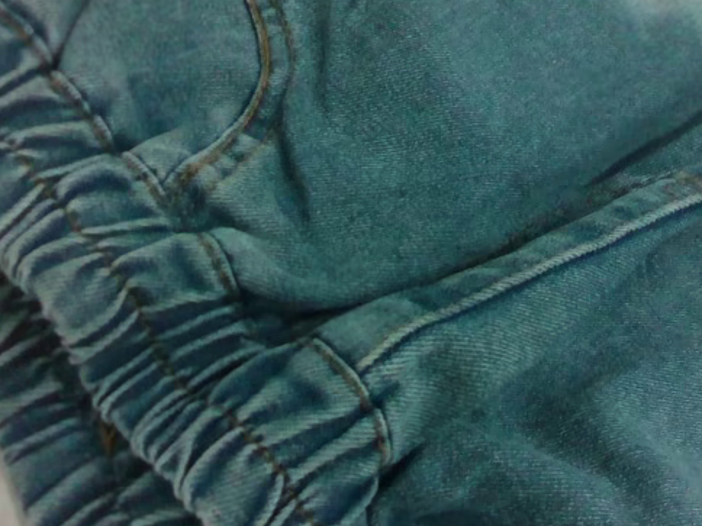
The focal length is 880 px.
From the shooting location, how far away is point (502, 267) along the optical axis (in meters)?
0.237

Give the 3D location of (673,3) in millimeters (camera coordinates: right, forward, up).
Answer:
(115, 322, 93)

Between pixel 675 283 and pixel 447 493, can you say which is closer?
pixel 447 493

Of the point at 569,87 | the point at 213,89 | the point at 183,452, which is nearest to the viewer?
the point at 183,452

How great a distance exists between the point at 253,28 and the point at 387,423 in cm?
11.5

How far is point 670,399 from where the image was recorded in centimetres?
24.8

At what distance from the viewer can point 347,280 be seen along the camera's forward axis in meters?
0.216

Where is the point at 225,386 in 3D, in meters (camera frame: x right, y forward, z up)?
(-0.028, 0.194, -0.027)

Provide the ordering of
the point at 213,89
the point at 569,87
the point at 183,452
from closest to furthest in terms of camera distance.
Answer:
the point at 183,452, the point at 213,89, the point at 569,87

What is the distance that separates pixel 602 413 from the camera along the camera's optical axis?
0.232 m

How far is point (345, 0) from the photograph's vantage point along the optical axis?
0.257m

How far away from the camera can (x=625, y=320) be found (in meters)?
0.253

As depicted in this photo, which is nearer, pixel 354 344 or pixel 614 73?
pixel 354 344

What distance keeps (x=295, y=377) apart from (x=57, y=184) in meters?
0.067

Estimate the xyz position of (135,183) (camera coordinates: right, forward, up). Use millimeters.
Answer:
(-49, 204, 18)

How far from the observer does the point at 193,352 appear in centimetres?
19.3

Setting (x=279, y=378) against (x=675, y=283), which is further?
(x=675, y=283)

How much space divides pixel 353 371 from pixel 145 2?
0.109m

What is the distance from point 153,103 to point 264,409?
0.083 m

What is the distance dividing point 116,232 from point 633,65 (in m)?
0.186

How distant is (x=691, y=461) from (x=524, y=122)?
4.17 inches

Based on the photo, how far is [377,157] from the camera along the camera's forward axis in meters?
0.235

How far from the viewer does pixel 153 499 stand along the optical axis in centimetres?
18.8
